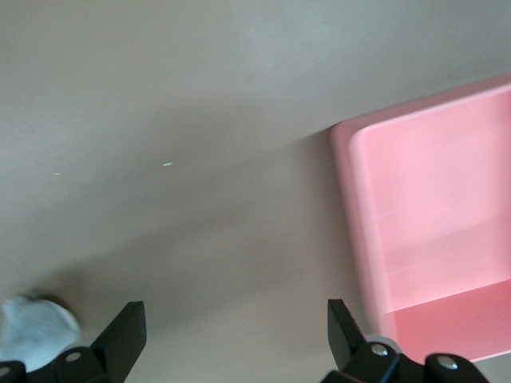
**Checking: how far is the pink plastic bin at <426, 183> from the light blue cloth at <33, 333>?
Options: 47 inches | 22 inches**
22 inches

